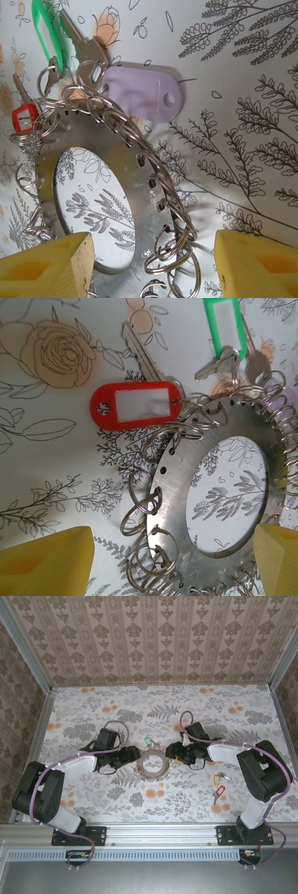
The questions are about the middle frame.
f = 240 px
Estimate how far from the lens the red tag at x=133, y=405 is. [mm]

116 mm.

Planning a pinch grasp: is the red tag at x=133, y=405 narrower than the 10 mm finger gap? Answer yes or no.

No.

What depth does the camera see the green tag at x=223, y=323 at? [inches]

6 in.

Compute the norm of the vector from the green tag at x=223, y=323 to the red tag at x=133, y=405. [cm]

8 cm.

